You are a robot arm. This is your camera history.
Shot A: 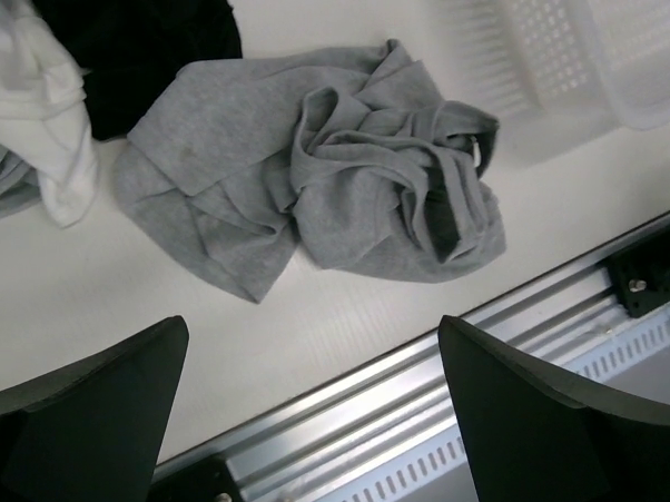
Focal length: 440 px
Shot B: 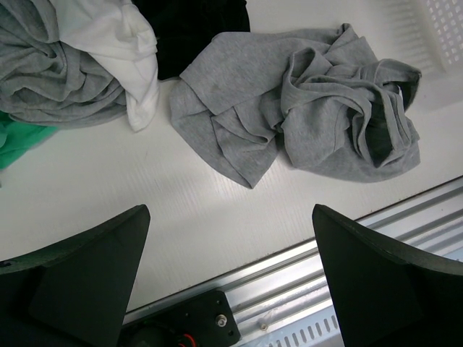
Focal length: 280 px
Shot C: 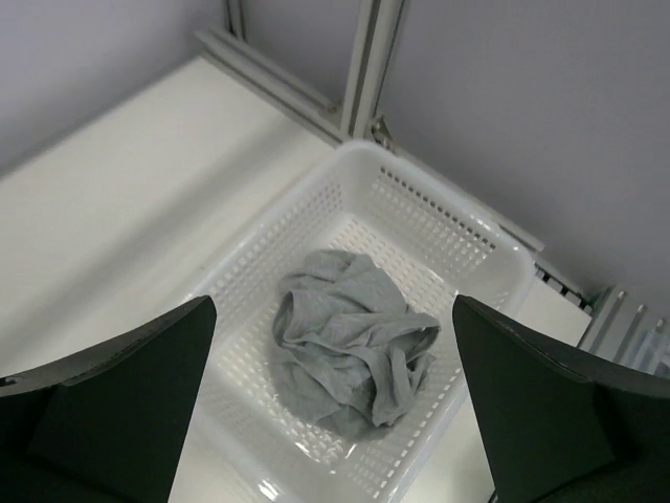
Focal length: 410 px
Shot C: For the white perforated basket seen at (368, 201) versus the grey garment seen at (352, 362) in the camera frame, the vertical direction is up.
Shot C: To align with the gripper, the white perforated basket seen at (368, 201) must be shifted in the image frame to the left.
